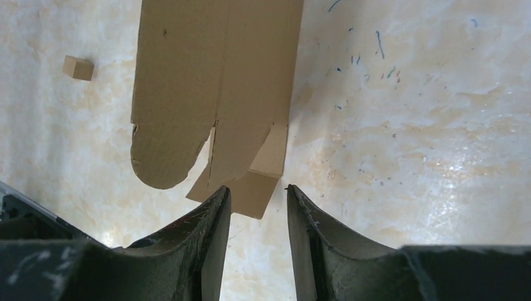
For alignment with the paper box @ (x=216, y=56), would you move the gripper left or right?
left
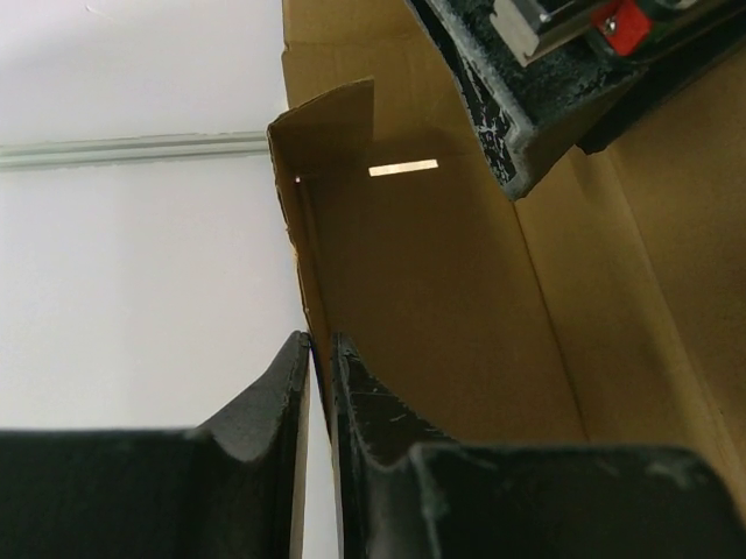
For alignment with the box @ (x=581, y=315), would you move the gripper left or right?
right
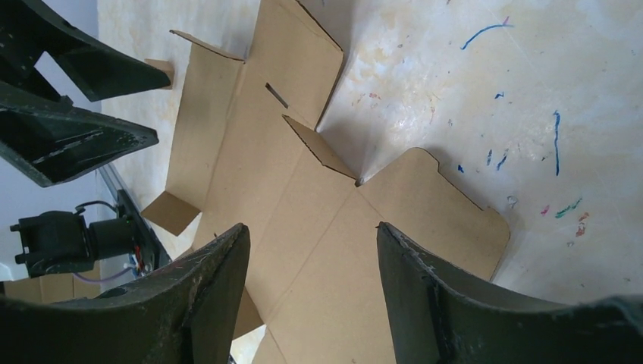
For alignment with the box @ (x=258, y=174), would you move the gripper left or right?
left
